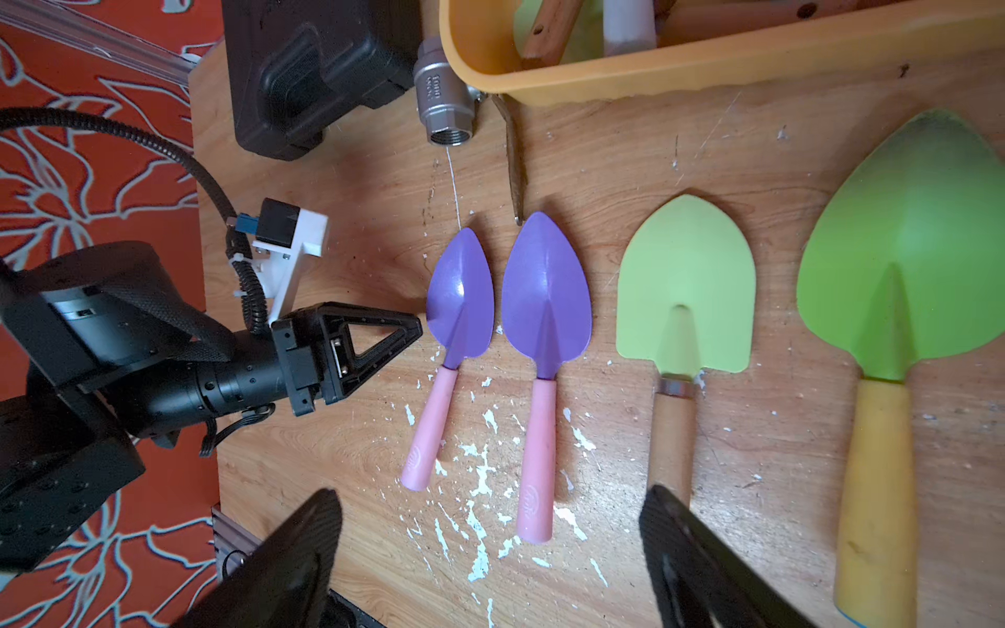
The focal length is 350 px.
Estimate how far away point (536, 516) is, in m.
0.239
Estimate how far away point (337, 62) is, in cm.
28.4
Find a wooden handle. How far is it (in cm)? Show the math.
Position in the image: (546, 22)
Edges: (532, 25), (568, 39)
Span in pixels = √((568 − 532)² + (39 − 25)²) = 39 px
True span ≈ 2.3 cm
Depth = focal length × true span ÷ span in pixels = 350 × 2.3 ÷ 39 = 20.6 cm
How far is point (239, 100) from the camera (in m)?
0.372
